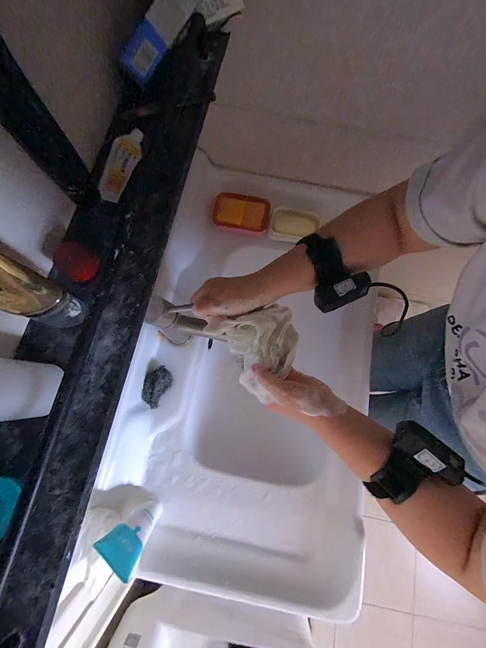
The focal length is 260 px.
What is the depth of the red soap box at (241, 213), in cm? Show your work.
Endpoints: (212, 207), (270, 218)
Real span ~ 13.4 cm
Span in the image = sqrt((270 - 212)**2 + (218 - 207)**2) = 59 px
Distance from the camera = focal length * real span / span in the image = 260 * 13.4 / 59 = 59.1 cm
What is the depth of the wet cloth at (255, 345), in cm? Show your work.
Endpoints: (211, 332), (297, 332)
Real span ~ 12.3 cm
Span in the image = 297 - 211 = 86 px
Distance from the camera = focal length * real span / span in the image = 260 * 12.3 / 86 = 37.2 cm
